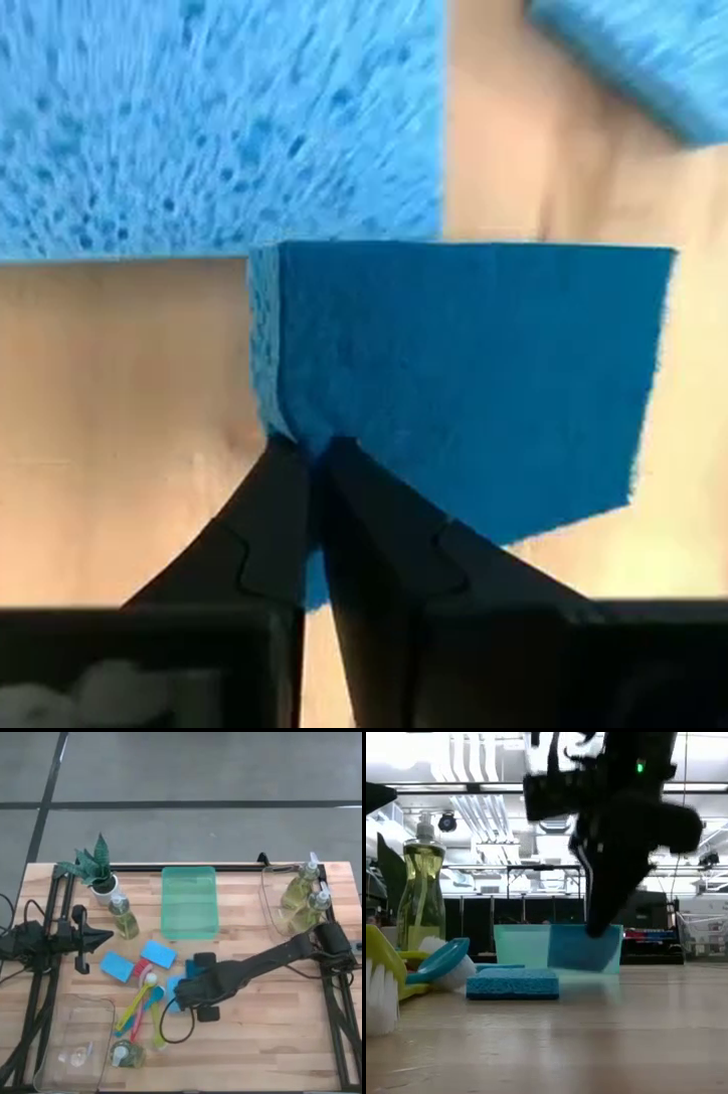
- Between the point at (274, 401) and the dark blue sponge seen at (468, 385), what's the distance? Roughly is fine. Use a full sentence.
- A straight line from the point at (274, 401) to the dark blue sponge seen at (468, 385) would be 42 millimetres long.
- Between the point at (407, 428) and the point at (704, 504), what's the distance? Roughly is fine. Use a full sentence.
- A straight line from the point at (407, 428) to the point at (704, 504) would be 136 millimetres long.
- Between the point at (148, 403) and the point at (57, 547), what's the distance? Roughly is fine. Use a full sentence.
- A straight line from the point at (148, 403) to the point at (57, 547) would be 38 millimetres long.
